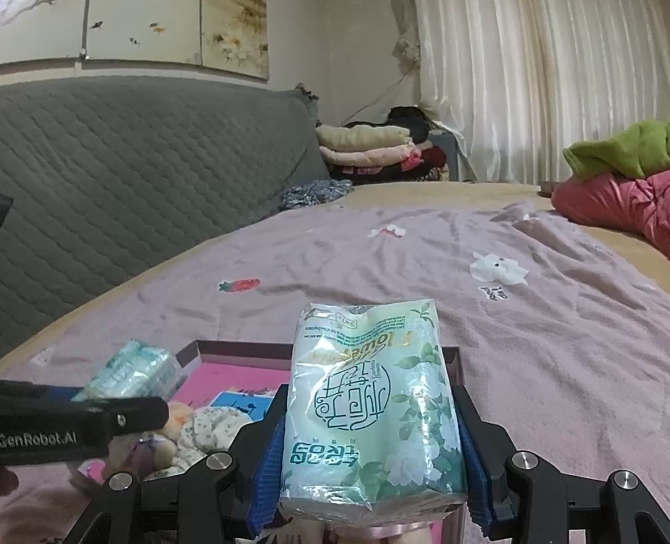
The camera sees the surface at (447,22) at a depth of 2.12 m.
The depth at the surface at (539,112) is 2.14 m.
The range from the camera to the surface at (210,139) is 1.08 m.
